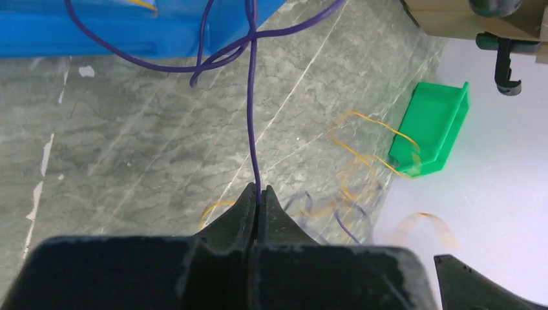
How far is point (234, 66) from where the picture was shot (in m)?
0.214

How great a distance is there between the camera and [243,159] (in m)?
0.256

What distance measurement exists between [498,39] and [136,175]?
0.397 meters

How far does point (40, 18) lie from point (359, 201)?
0.489 metres

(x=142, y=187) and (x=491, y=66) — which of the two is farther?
(x=491, y=66)

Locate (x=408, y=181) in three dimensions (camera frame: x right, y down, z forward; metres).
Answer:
(0.301, 0.056, 0.620)

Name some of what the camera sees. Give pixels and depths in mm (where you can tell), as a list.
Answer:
- thin purple wire (251, 121)
- blue plastic bin (99, 30): 101 mm

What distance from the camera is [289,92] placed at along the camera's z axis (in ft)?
0.885

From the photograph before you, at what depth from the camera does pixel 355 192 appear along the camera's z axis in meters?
0.469

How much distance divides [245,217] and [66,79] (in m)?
0.125

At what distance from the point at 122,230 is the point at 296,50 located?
0.677 feet

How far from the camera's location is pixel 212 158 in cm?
22.9

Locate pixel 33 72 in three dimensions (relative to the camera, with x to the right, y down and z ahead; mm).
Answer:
(-116, -41, 133)

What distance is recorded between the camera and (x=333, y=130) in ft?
1.156

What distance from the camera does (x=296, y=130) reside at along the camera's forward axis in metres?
0.298

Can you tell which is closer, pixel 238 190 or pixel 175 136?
pixel 175 136

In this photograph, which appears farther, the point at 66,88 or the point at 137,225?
the point at 137,225

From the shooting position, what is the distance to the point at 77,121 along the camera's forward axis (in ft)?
0.500
